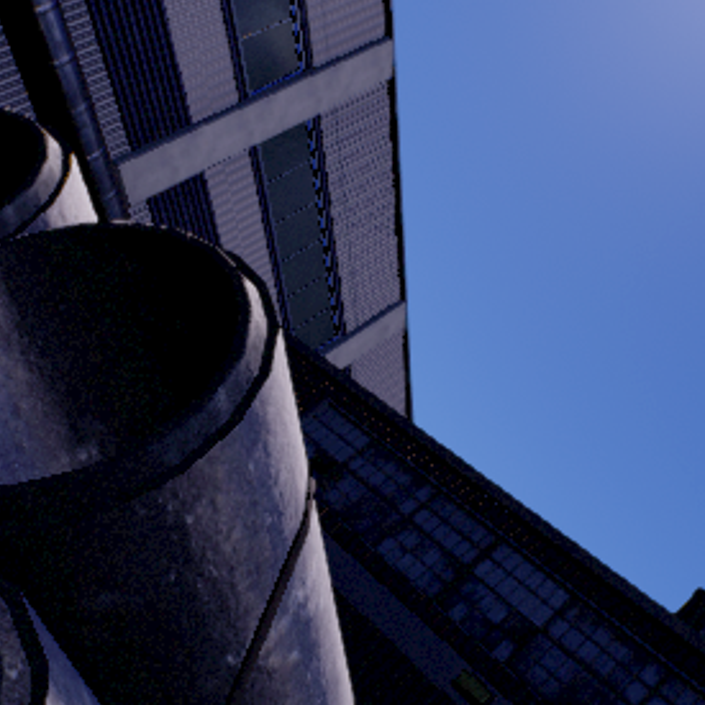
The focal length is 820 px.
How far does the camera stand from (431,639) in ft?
33.4

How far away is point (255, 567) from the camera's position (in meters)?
4.05

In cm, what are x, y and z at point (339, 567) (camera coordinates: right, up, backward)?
(-17, -297, -1108)

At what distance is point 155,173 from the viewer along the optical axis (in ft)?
55.9

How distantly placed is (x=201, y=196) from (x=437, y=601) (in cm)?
1110

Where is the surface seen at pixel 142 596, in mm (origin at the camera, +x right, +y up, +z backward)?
(-930, -1089, -3594)

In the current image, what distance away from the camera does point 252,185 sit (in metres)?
19.2

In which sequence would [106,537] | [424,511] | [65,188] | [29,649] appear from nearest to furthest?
[29,649] < [106,537] < [65,188] < [424,511]

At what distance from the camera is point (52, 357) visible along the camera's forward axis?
194 inches

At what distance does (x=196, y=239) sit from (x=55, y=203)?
3.83 ft

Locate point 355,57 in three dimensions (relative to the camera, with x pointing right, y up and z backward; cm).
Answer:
(7, 671, -1921)

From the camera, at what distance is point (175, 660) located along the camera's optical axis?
158 inches

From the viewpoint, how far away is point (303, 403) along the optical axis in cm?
1343

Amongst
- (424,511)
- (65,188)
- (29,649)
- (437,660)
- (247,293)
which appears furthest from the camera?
(424,511)

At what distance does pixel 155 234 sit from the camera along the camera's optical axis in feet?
14.5

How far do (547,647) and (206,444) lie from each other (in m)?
8.11

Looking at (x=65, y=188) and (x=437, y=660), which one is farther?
(x=437, y=660)

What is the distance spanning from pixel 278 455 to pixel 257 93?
1551 cm

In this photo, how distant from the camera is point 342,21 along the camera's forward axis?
18737 millimetres

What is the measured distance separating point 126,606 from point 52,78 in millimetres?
11909

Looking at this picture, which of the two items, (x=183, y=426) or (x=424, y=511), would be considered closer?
(x=183, y=426)

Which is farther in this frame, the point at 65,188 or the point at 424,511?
the point at 424,511

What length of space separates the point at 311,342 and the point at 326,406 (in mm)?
10082
